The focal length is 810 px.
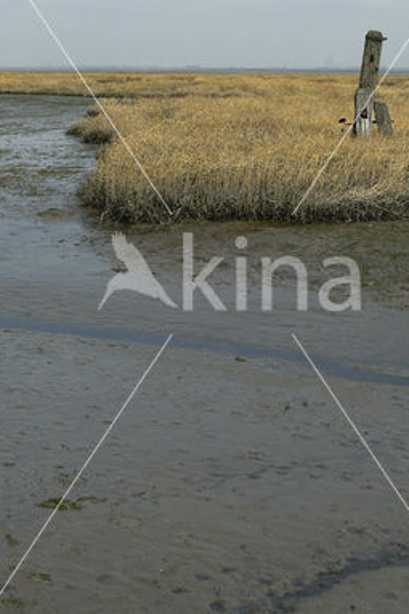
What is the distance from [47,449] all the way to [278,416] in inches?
62.8

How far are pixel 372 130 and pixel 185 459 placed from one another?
1330cm

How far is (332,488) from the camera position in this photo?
460 centimetres

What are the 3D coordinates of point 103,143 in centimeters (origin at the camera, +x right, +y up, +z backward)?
(-278, 451, -2234)

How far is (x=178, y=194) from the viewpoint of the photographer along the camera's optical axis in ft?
40.4

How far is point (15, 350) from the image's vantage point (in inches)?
270

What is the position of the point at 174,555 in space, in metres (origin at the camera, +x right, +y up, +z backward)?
(-0.14, -1.17, -3.91)

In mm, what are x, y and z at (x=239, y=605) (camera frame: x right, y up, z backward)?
(153, -1277, -3542)

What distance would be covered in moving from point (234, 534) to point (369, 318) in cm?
435

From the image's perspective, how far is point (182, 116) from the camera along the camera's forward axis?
23455 mm

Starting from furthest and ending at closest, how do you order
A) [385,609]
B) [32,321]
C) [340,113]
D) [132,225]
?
[340,113] → [132,225] → [32,321] → [385,609]

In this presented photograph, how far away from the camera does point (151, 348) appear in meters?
7.05

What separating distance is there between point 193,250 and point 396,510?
6.76 m

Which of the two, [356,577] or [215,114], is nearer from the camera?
[356,577]

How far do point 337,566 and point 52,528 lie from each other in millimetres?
1422

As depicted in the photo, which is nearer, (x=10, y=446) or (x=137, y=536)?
(x=137, y=536)

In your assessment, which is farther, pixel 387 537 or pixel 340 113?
pixel 340 113

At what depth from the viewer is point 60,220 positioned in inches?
497

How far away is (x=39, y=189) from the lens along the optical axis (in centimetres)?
1534

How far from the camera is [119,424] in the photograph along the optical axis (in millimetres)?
5426

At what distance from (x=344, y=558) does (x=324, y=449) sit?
1.26m

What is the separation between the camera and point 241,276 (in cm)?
957

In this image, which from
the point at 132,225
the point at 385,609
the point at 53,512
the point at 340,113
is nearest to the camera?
the point at 385,609
